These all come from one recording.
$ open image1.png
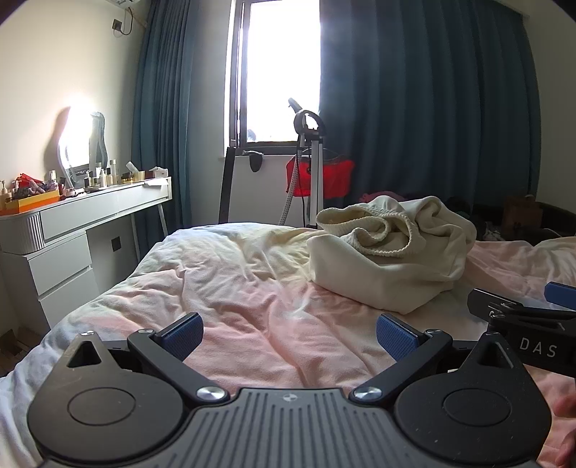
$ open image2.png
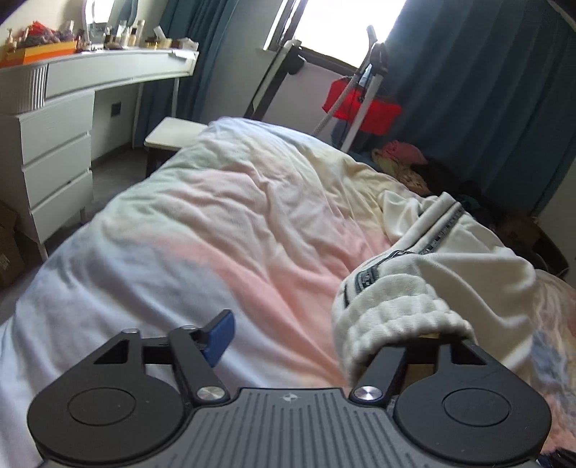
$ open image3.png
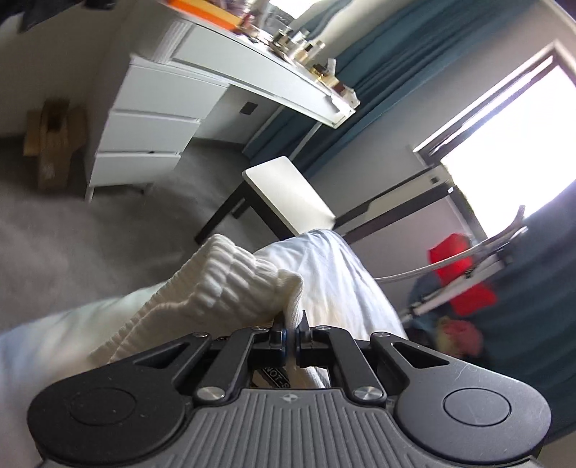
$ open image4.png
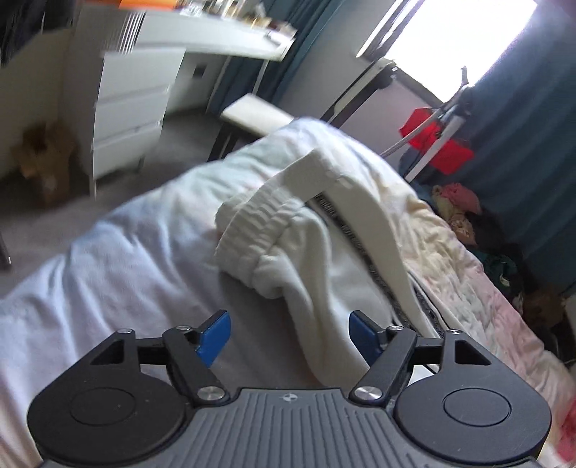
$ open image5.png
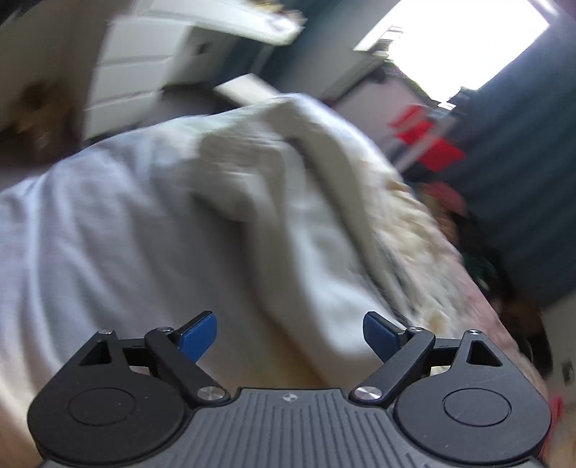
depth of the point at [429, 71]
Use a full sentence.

The estimated depth of the point at [429, 71] from the camera is 51.1 in.

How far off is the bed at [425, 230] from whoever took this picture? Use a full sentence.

The bed at [425, 230] lies at roughly 22.8 in from the camera.

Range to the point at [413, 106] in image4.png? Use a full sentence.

The point at [413, 106] in image4.png lies at roughly 54.0 in from the camera.

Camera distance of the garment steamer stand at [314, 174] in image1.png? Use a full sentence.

Seen from the camera, the garment steamer stand at [314, 174] in image1.png lies at a depth of 46.6 in.

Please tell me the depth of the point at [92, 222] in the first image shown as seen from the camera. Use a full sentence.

The point at [92, 222] in the first image shown appears at a camera distance of 40.5 in.

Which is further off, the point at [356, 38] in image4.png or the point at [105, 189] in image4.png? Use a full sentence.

Depth comparison of the point at [356, 38] in image4.png and the point at [105, 189] in image4.png: the farther is the point at [356, 38] in image4.png.

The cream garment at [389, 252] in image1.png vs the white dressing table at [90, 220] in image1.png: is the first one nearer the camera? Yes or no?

Yes

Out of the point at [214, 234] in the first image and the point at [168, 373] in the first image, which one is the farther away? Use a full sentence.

Between the point at [214, 234] in the first image and the point at [168, 373] in the first image, the object deeper in the scene is the point at [214, 234] in the first image.

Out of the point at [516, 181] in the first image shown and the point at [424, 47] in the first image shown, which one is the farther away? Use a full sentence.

Between the point at [424, 47] in the first image shown and the point at [516, 181] in the first image shown, the one that lies farther from the camera is the point at [516, 181] in the first image shown.

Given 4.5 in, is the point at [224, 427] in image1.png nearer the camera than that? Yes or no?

Yes

